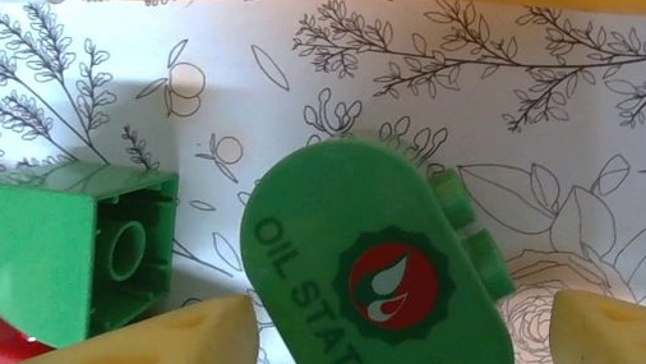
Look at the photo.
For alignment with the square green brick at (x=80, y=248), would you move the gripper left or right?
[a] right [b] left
[b] left
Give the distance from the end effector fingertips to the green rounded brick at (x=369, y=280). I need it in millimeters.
10 mm
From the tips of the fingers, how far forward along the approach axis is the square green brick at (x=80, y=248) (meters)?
0.007 m
